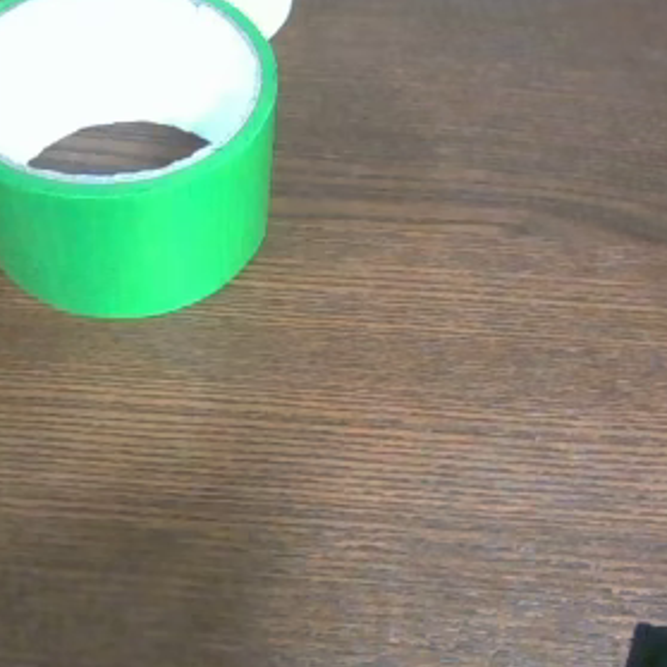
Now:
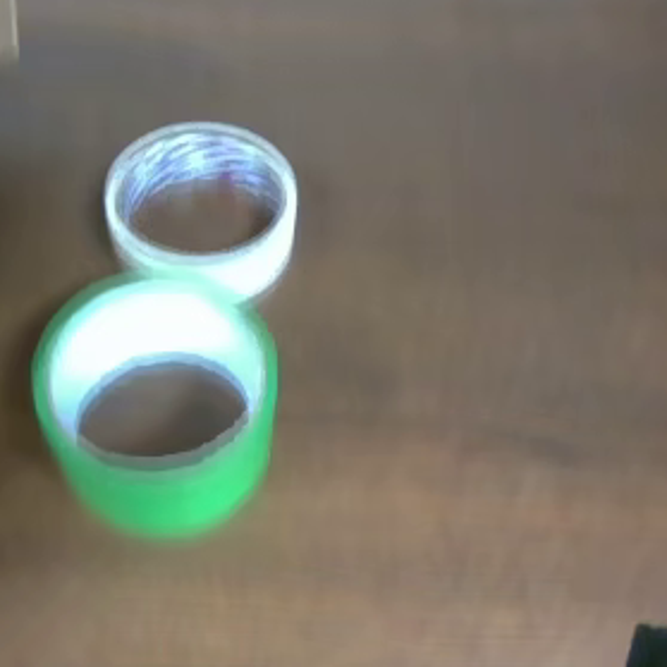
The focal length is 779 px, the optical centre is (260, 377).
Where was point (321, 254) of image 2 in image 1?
[327, 15]
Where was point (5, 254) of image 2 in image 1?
out of view
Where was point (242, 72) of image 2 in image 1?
out of view
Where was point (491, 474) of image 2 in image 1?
[556, 255]
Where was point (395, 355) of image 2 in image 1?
[425, 122]
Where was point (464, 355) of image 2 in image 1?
[513, 124]
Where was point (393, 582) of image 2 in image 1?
[434, 378]
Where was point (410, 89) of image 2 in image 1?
out of view
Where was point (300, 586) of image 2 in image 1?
[307, 382]
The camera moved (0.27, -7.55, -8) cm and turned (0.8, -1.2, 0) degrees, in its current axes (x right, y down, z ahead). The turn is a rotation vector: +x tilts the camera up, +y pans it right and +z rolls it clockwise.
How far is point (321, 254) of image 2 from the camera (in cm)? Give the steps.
In image 1: (327, 15)
Lens distortion: small
Without the rotation = (327, 15) rotated by (-0.8, 1.2, 0) degrees = (343, 27)
Parallax in y = 27 − 254 = -227 px
Pixels from centre = 27 − 377 = -350 px
Depth = (focal length × move down − pixels from centre × move ahead) ÷ parallax = (779 × (-7.55) − (-350) × (-8)) ÷ (-227) = (-5881.45 − 2800) ÷ (-227) = -8681.45 ÷ (-227) = 38.2 cm
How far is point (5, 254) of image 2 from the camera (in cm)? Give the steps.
In image 1: out of view, so can't triangulate
Depth by eye ≈ 37.3 cm
